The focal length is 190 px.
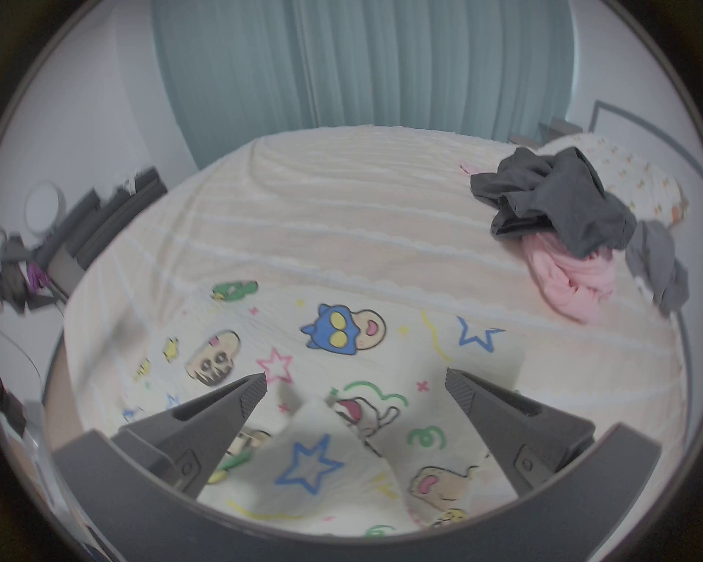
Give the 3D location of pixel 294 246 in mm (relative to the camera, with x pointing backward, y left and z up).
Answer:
(-242, 75, 46)

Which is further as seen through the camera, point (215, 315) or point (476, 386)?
point (215, 315)

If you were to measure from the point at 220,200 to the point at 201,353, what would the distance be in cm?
42.6

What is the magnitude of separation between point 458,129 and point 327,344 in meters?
1.439

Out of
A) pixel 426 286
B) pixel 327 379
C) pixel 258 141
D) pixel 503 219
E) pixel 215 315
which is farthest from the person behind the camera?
pixel 258 141

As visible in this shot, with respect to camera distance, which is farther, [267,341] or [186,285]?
[186,285]

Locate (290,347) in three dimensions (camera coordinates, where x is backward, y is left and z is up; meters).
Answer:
(-0.118, 0.040, -0.044)

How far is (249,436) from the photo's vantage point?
9.5 cm

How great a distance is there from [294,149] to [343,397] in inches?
30.60

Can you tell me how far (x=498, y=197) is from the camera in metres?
0.224

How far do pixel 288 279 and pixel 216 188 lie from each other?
48.3 cm

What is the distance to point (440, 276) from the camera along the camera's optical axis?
19.3 cm

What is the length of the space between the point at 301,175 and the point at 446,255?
0.373 m

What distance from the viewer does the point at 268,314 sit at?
14.3cm

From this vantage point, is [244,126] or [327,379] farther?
[244,126]

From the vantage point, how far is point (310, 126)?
1.123m

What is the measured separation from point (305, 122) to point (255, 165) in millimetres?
950

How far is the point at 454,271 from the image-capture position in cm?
19.6

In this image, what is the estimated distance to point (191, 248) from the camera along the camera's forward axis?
0.895ft

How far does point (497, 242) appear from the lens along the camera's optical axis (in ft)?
0.722

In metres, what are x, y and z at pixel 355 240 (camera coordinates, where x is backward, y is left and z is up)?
(-0.239, -0.005, 0.053)

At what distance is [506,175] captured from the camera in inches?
9.15

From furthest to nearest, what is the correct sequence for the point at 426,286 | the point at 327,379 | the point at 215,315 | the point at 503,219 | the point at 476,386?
the point at 503,219 > the point at 426,286 > the point at 215,315 > the point at 327,379 > the point at 476,386
